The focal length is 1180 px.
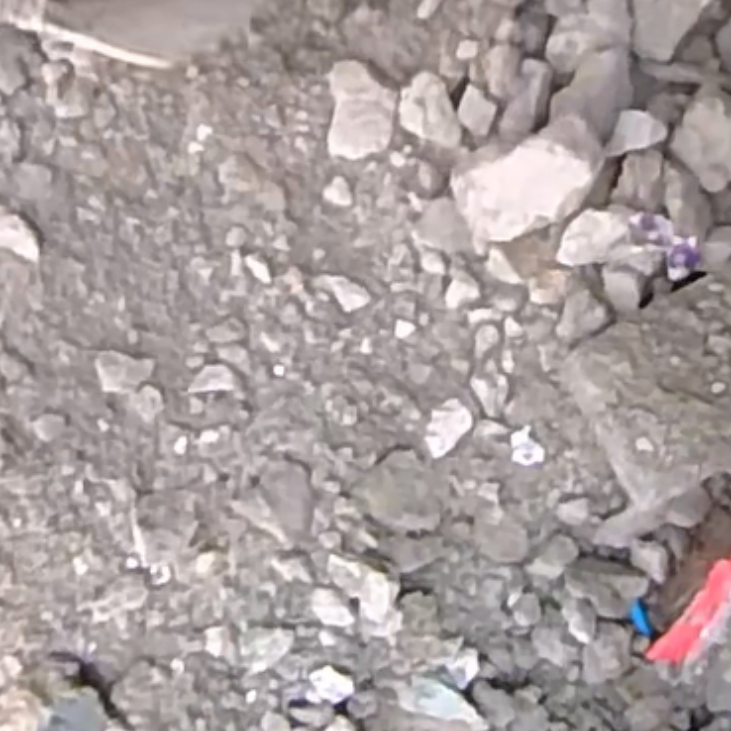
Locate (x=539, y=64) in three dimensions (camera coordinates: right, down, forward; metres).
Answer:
(0.106, -0.183, 0.719)

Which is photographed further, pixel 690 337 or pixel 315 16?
pixel 315 16

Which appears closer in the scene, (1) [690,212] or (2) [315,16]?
(1) [690,212]

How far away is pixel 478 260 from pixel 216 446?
19.3 cm

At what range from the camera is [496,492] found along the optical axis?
0.68 metres

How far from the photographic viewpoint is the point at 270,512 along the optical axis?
2.145 feet

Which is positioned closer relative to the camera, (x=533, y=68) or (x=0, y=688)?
(x=0, y=688)

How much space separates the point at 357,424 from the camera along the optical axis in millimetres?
686

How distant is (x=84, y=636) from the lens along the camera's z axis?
2.192ft

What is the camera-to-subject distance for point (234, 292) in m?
0.73

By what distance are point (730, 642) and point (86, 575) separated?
0.36 meters

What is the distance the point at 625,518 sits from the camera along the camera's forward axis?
0.70 m

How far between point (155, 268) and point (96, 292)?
4.1 centimetres

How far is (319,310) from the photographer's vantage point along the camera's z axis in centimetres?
71.9

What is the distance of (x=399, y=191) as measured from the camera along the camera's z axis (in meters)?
0.74

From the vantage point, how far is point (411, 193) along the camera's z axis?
0.73 meters

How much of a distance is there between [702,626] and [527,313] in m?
0.21

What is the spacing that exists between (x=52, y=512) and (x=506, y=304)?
28.5cm

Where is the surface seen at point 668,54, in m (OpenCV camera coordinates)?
(0.186, -0.191, 0.719)

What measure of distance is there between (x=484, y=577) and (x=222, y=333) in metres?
0.21

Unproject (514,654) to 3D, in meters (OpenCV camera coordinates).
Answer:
(0.087, 0.170, 0.683)
